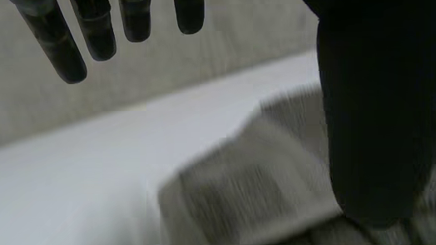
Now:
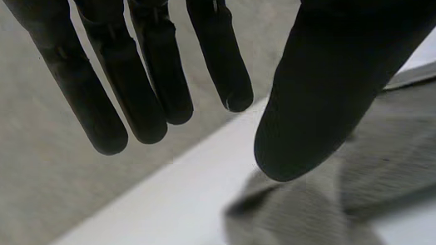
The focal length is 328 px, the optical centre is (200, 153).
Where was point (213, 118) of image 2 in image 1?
[220, 62]
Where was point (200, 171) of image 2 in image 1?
[191, 108]
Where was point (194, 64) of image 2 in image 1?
[216, 0]
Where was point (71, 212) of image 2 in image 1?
[57, 113]
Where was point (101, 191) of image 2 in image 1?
[91, 102]
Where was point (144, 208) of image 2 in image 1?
[126, 128]
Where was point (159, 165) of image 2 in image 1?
[154, 93]
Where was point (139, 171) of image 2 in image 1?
[133, 93]
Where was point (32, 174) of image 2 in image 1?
[26, 65]
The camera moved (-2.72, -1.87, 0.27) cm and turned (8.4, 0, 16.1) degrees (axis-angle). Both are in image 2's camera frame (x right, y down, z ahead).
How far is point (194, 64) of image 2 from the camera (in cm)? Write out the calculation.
Same point in image 1: (216, 0)
Lens distortion: small
Without the rotation = (216, 0) rotated by (-8.4, 0, -16.1) degrees = (181, 56)
Parallax in x = 181 - 194 = -13 px
Pixels from centre = 181 - 200 = -19 px
Depth = (focal length · move right - pixels from centre · move ahead) / parallax = (328 · (-2.72) - (-19) · 0.27) / (-13) = (-892.16 - (-5.13)) / (-13) = -887.03 / (-13) = 68.2 cm
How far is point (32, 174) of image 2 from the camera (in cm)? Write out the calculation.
Same point in image 1: (26, 65)
Lens distortion: small
Without the rotation = (26, 65) rotated by (-8.4, 0, -16.1) degrees = (18, 165)
Parallax in x = 18 - 32 = -14 px
Pixels from centre = 18 - 200 = -182 px
Depth = (focal length · move right - pixels from centre · move ahead) / parallax = (328 · (-2.72) - (-182) · 0.27) / (-14) = (-892.16 - (-49.14)) / (-14) = -843.02 / (-14) = 60.2 cm
